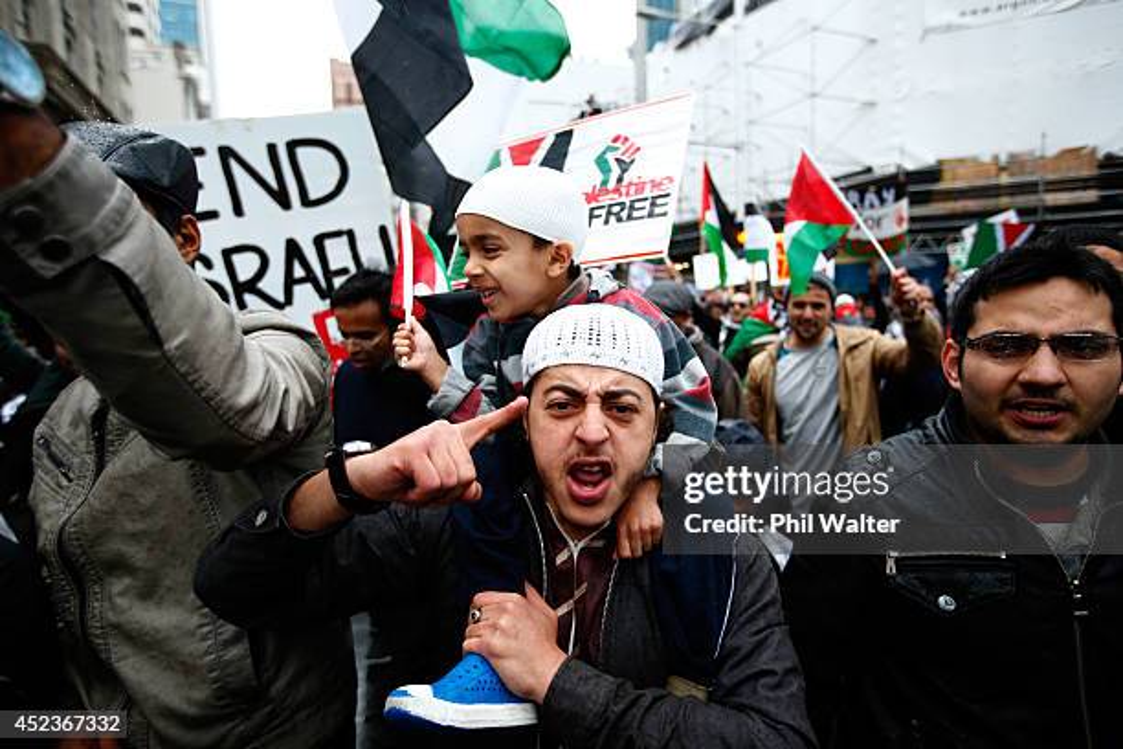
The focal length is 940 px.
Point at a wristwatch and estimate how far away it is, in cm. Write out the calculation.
Position in the image: (344, 483)
Endpoints: (329, 450), (362, 513)
Size in the image = sqrt((362 - 329)^2 + (513 - 450)^2) = 71 px
Physical size ≈ 7.8 cm
Depth = focal length * physical size / size in the image = 940 * 7.8 / 71 = 103.3 cm
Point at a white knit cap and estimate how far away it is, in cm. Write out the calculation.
Position in the image: (595, 342)
Endpoints: (527, 338), (661, 347)
Size in the image = sqrt((661 - 527)^2 + (347 - 338)^2) = 134 px
Physical size ≈ 18.0 cm
Depth = focal length * physical size / size in the image = 940 * 18.0 / 134 = 126.3 cm
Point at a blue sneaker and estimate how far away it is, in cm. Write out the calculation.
Position in the image: (461, 700)
Endpoints: (386, 700), (531, 702)
Size in the image = sqrt((531 - 386)^2 + (702 - 700)^2) = 145 px
Physical size ≈ 16.1 cm
Depth = focal length * physical size / size in the image = 940 * 16.1 / 145 = 104.4 cm
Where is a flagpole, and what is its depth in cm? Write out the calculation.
Position in the image: (406, 263)
Endpoints: (404, 201), (408, 360)
Size in the image = sqrt((408 - 404)^2 + (360 - 201)^2) = 159 px
Physical size ≈ 29.9 cm
Depth = focal length * physical size / size in the image = 940 * 29.9 / 159 = 176.8 cm
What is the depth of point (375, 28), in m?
1.82
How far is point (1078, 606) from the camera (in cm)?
116.8
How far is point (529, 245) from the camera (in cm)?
175.6
